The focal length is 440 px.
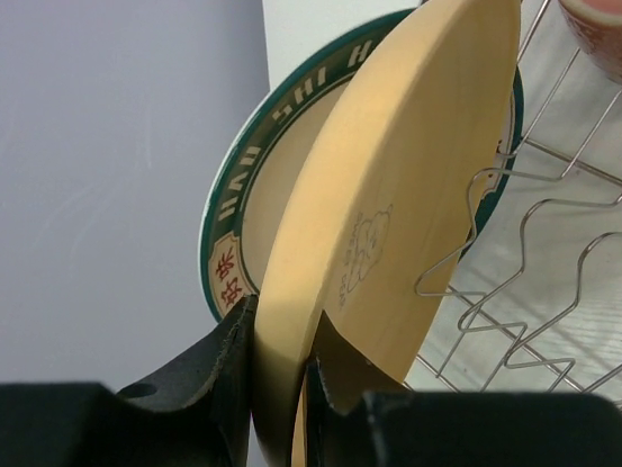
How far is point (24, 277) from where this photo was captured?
348mm

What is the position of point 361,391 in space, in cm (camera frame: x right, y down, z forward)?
(0.8, 2.6, 7.1)

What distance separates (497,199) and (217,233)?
0.622ft

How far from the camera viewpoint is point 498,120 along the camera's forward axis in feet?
0.659

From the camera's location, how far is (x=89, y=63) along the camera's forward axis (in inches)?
15.24

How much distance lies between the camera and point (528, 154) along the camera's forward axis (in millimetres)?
280

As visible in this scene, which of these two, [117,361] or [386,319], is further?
[117,361]

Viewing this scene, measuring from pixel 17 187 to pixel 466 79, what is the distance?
0.346 meters

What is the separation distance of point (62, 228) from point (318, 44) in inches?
11.03

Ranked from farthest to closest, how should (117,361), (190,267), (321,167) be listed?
(190,267), (117,361), (321,167)

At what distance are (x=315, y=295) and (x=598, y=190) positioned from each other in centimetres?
23.3

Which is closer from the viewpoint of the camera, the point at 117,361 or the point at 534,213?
the point at 534,213

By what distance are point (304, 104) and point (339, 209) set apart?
101 millimetres

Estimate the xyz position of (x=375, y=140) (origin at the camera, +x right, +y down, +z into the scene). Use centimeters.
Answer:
(1.3, -1.9, 9.0)

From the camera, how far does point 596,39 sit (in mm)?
166

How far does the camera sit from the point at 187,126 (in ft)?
1.469

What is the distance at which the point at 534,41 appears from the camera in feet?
0.893

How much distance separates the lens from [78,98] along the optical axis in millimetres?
380

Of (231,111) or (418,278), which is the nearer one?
(418,278)

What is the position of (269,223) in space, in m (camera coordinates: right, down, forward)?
(-0.020, -0.005, 0.214)

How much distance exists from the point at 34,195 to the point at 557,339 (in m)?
0.404

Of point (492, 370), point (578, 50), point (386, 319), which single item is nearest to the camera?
point (386, 319)

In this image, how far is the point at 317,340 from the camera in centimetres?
9.9
